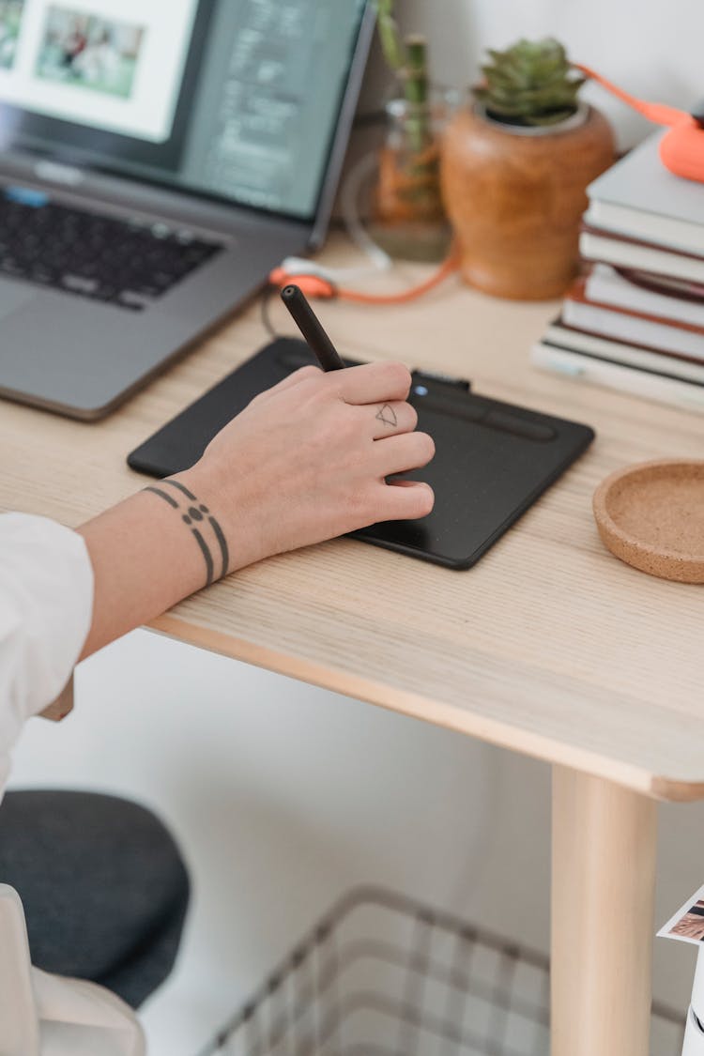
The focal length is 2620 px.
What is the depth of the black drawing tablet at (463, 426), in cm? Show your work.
Opposite edges: (128, 464), (592, 429)
Physical size ≈ 25.0 cm
Size in pixels = sqrt((592 - 128)^2 + (464 - 429)^2) = 465 px
Depth = focal length * physical size / size in pixels = 2620 * 25.0 / 465 = 140.9 cm
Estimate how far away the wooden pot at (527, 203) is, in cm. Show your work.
Opposite edges: (527, 128), (527, 302)
Physical size ≈ 10.3 cm
Size in pixels = 302 - 128 = 174 px
Depth = focal length * physical size / size in pixels = 2620 * 10.3 / 174 = 155.1 cm
